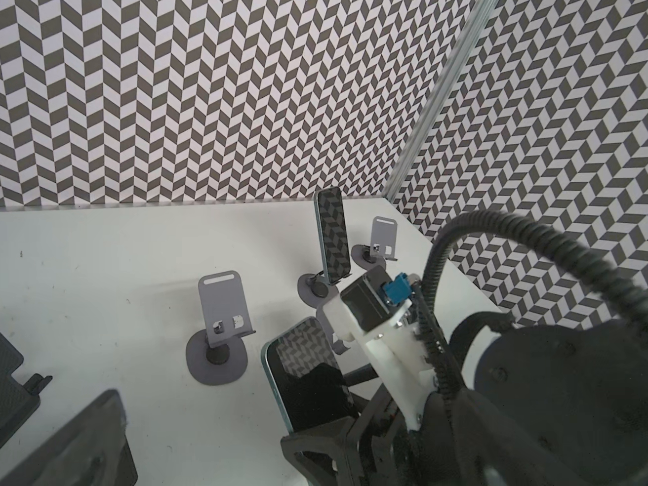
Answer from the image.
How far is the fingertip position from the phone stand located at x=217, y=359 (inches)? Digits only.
15.2
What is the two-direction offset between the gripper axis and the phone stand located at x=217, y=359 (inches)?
left 3.2 / down 10.8
